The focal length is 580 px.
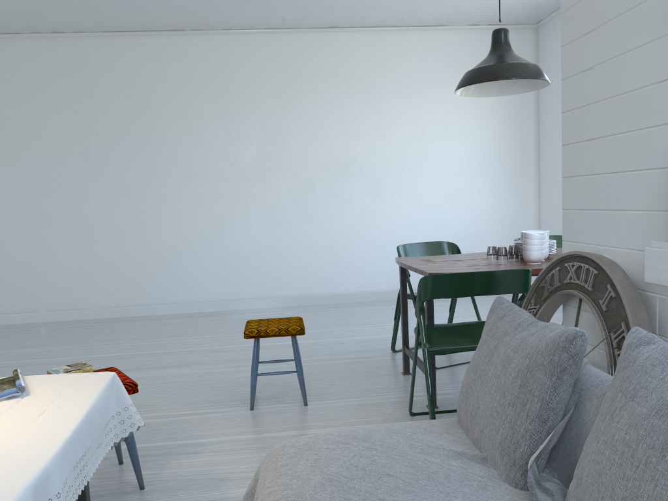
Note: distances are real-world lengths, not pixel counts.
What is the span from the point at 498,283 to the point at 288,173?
16.5 ft

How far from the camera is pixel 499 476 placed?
176 cm

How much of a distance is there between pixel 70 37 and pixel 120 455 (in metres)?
6.08

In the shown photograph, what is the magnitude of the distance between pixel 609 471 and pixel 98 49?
304 inches

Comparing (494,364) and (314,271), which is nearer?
(494,364)

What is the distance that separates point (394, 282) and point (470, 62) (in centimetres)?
316

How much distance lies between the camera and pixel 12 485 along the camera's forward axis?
147 centimetres

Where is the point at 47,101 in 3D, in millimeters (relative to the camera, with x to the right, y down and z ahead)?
(-3651, -2032, 7366)

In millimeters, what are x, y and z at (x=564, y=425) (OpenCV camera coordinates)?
(668, 477, 1677)

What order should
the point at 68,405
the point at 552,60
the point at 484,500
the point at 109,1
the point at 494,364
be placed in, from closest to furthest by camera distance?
1. the point at 484,500
2. the point at 494,364
3. the point at 68,405
4. the point at 109,1
5. the point at 552,60

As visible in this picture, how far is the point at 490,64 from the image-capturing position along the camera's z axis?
3.88 meters

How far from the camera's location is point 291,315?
23.9ft

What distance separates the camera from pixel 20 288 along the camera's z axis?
7.56 m

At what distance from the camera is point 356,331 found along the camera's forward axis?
620 centimetres

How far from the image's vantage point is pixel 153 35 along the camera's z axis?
292 inches

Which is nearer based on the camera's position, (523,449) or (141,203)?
(523,449)

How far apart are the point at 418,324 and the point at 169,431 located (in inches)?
67.4

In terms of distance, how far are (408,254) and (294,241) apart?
9.69ft

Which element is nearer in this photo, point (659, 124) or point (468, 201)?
point (659, 124)

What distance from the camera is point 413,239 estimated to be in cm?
802

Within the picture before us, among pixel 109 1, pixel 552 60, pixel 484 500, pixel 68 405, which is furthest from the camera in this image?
pixel 552 60

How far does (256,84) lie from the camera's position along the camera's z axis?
7605 mm

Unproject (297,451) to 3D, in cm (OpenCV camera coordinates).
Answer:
(-13, 69, 211)
